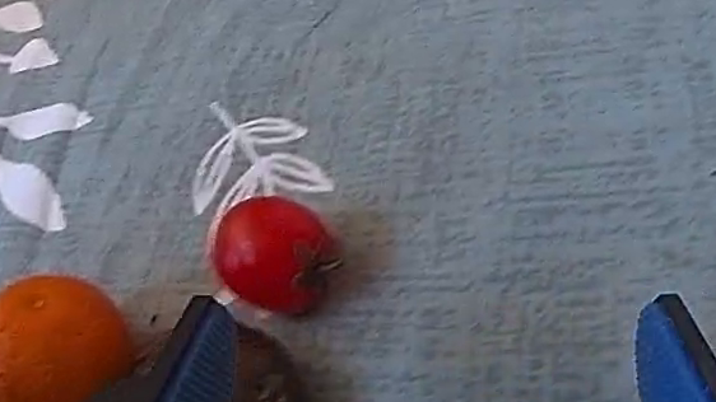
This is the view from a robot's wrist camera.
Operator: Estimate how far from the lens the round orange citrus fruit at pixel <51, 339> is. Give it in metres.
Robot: 0.147 metres
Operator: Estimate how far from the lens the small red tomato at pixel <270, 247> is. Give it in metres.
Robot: 0.159 metres
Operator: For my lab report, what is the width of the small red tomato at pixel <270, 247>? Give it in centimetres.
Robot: 2.7 centimetres
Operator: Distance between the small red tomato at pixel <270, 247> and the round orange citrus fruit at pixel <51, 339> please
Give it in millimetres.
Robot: 52 millimetres
